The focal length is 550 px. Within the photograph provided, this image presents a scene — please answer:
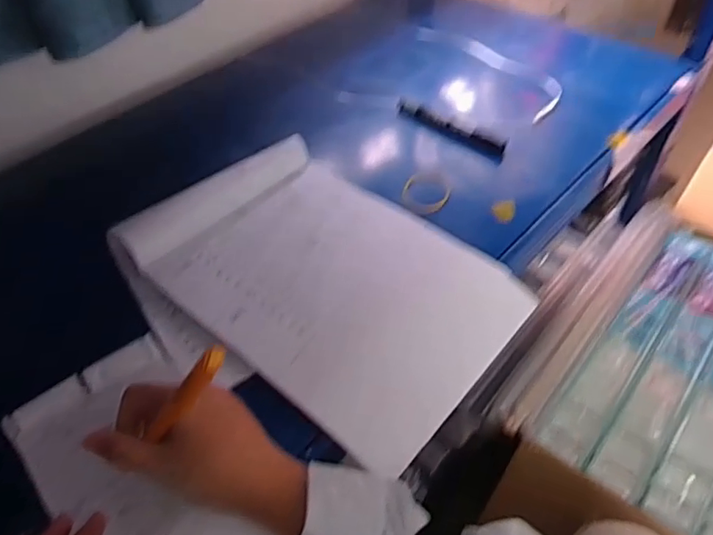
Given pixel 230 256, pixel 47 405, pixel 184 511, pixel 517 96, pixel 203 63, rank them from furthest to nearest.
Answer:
pixel 203 63 > pixel 517 96 > pixel 230 256 > pixel 47 405 > pixel 184 511

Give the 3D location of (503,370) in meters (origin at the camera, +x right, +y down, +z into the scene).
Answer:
(0.203, 0.142, 0.763)

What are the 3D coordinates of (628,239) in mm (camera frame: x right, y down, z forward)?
(425, -44, 865)

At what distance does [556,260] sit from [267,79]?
1.767 feet

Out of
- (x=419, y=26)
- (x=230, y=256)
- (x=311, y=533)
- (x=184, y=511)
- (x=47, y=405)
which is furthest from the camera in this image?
(x=419, y=26)

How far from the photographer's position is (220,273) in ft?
1.623

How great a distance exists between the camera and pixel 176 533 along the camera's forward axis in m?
0.365

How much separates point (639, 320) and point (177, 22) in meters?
0.731

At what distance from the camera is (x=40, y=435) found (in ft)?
1.332

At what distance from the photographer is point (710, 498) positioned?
24.68 inches

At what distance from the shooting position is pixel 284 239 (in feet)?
1.725

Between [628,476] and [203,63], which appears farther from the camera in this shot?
[203,63]

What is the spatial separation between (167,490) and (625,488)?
514mm

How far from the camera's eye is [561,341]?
75.2 centimetres

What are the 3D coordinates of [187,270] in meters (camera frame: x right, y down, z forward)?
(-0.151, 0.002, 0.497)

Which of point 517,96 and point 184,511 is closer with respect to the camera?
point 184,511

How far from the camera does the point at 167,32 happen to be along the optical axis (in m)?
0.683

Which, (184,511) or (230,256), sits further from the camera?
(230,256)

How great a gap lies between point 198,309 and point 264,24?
1.825ft

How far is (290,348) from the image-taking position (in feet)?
1.462

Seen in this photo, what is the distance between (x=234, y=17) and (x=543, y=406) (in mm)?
675

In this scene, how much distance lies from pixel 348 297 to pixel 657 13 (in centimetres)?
173.0

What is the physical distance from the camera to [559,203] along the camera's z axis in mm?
581
